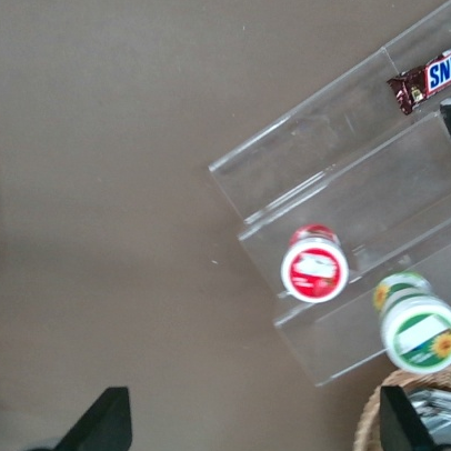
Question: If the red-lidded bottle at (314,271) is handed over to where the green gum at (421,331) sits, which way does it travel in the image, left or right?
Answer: right

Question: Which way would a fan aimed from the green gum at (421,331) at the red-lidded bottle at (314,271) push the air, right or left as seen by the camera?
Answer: left

